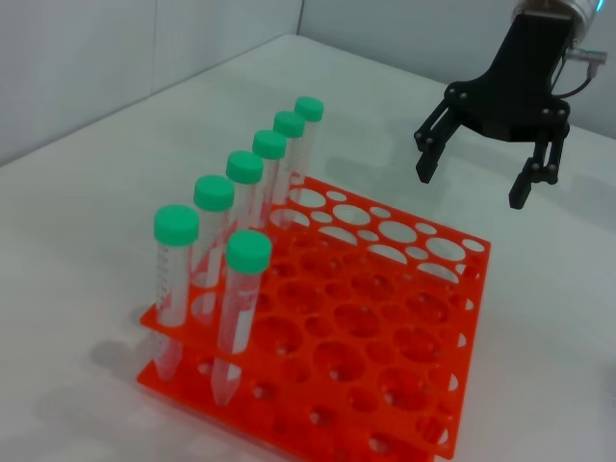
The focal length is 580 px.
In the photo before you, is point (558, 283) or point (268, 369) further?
point (558, 283)

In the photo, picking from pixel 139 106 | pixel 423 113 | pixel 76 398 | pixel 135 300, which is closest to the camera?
pixel 76 398

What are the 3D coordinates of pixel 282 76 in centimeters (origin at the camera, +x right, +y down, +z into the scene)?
(-2.5, -20.6, 76.9)

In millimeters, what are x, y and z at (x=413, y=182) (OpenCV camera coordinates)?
(116, -53, 608)

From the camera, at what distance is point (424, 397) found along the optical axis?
0.304 meters

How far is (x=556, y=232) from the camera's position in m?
0.585

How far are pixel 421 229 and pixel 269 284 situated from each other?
0.528 feet

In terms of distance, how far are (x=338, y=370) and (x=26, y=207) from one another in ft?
0.895

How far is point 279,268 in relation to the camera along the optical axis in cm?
37.2

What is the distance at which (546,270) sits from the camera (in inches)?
20.62

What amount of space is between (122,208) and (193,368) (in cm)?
17.7

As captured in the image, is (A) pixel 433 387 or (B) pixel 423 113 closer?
(A) pixel 433 387

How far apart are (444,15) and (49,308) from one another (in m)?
0.696

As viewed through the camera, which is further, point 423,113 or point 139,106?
point 423,113

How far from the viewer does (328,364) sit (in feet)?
1.071

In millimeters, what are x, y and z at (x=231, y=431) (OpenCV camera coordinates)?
(-38, 109, 325)

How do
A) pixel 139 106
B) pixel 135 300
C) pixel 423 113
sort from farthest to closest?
pixel 423 113
pixel 139 106
pixel 135 300

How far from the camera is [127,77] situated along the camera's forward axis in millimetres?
589

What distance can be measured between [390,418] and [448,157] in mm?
444

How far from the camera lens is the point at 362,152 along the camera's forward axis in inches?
25.18

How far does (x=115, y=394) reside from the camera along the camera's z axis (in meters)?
0.329

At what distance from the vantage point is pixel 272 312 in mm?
332

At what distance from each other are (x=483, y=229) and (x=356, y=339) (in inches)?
11.02
